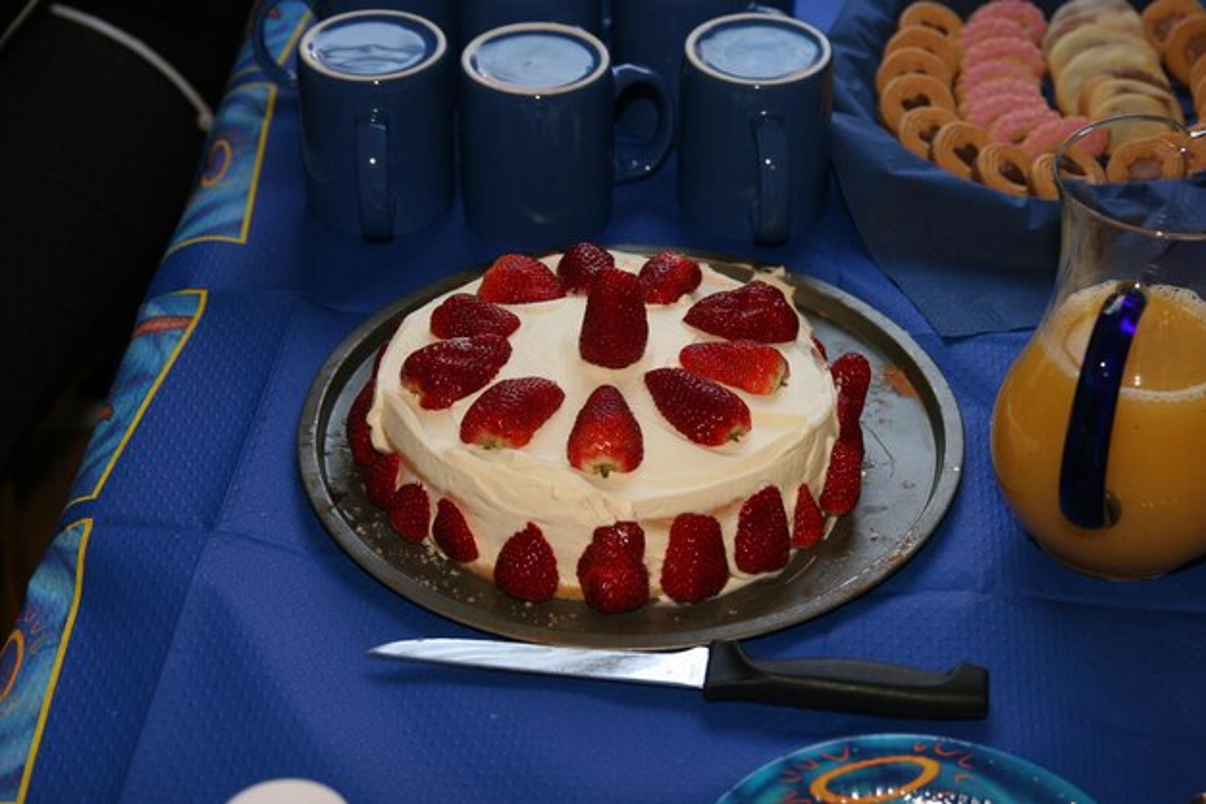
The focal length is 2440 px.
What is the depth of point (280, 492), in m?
1.196
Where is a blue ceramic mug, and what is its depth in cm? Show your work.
Pixel: (754, 126)
Endpoints: (748, 240), (760, 14)
Apparent size = sqrt((760 - 748)^2 + (240 - 14)^2) = 226 px
Real size ≈ 12.6 cm
Depth = focal length * real size / apparent size = 2440 * 12.6 / 226 = 136.0 cm
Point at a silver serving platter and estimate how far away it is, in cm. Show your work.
Pixel: (744, 612)
Endpoints: (322, 519), (958, 473)
Apparent size = sqrt((958 - 322)^2 + (519 - 473)^2) = 638 px
Real size ≈ 30.5 cm
Depth = focal length * real size / apparent size = 2440 * 30.5 / 638 = 116.6 cm
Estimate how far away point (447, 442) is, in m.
1.149
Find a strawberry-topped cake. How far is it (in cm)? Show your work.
Pixel: (611, 428)
Endpoints: (349, 421), (862, 436)
Apparent size = sqrt((862 - 349)^2 + (436 - 421)^2) = 513 px
Real size ≈ 24.2 cm
Depth = focal length * real size / apparent size = 2440 * 24.2 / 513 = 115.1 cm
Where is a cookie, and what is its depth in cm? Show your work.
Pixel: (1101, 66)
Endpoints: (1056, 89), (1154, 51)
Apparent size = sqrt((1154 - 1056)^2 + (89 - 51)^2) = 105 px
Real size ≈ 6.4 cm
Depth = focal length * real size / apparent size = 2440 * 6.4 / 105 = 148.7 cm
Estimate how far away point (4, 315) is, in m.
1.591
